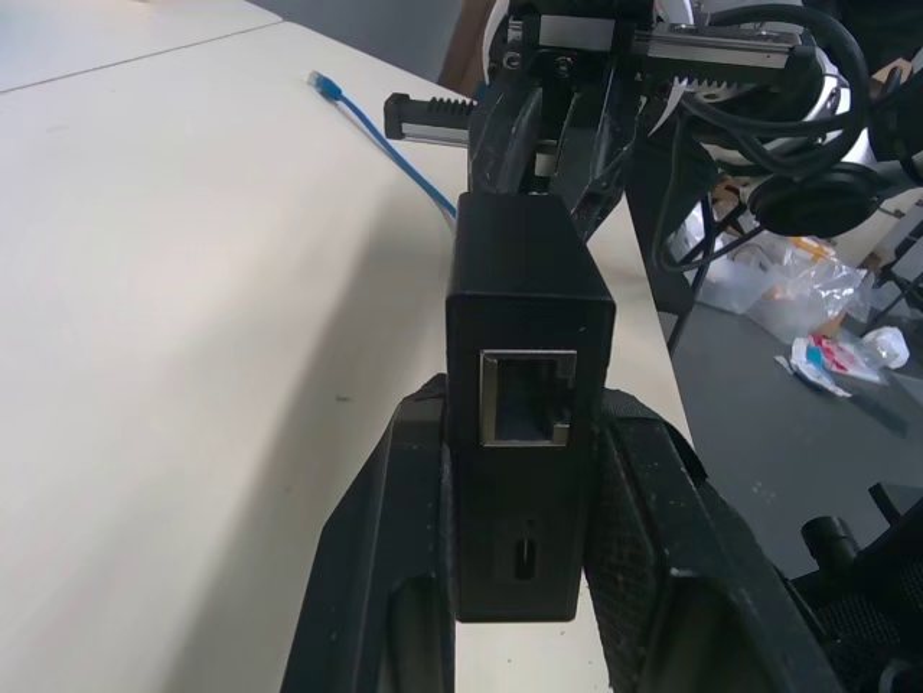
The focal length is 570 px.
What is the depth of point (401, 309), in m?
0.27
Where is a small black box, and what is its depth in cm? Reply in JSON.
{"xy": [530, 391], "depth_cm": 7.2}
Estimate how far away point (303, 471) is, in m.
0.18
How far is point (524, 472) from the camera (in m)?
0.07
